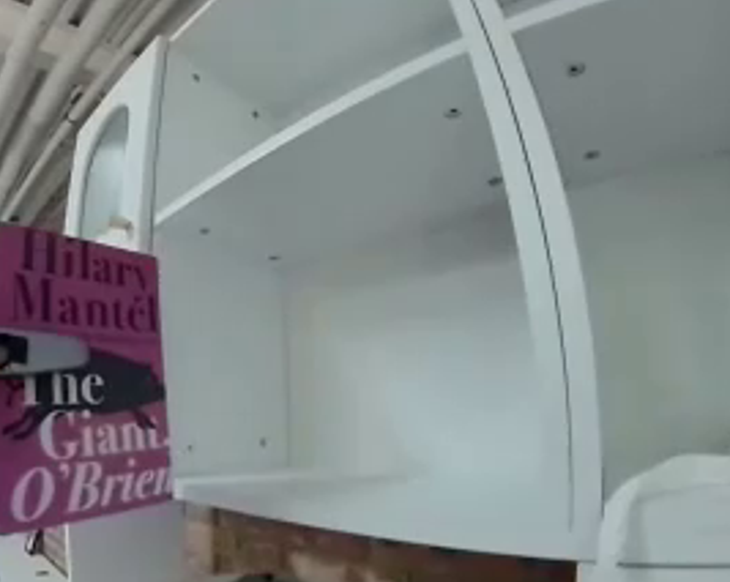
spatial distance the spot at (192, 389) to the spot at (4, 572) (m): 1.467
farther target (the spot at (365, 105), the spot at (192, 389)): spot at (192, 389)
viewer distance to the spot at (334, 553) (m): 0.553
